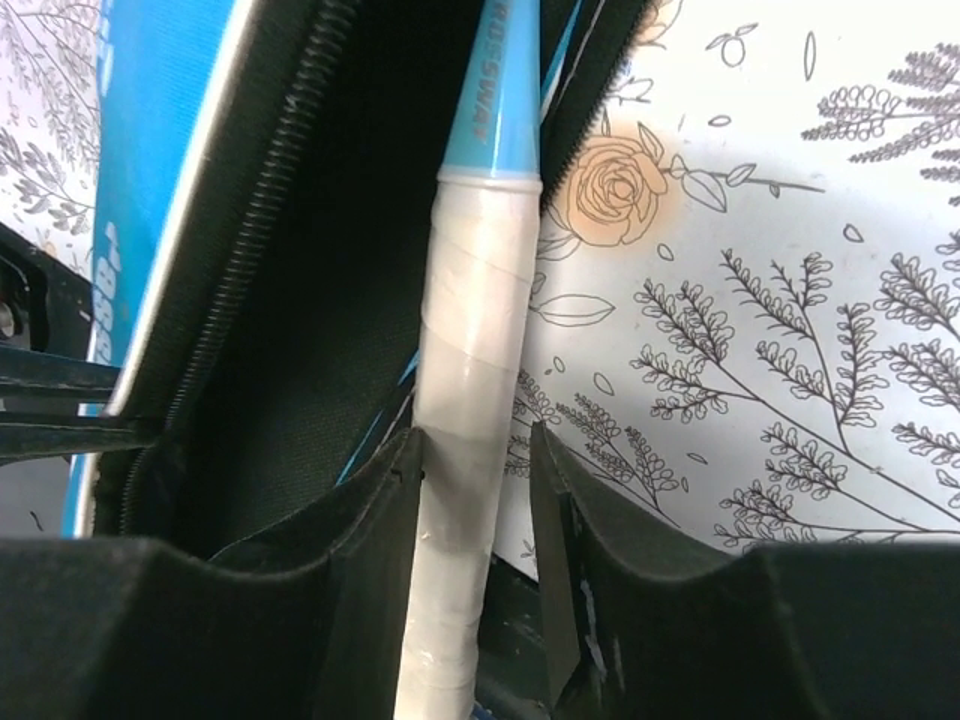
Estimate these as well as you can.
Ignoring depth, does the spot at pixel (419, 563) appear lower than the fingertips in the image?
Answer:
Yes.
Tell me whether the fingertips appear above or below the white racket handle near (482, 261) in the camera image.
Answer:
The fingertips appear below the white racket handle near (482, 261) in the camera image.
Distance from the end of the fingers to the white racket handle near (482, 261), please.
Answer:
Looks like 0.045 m.
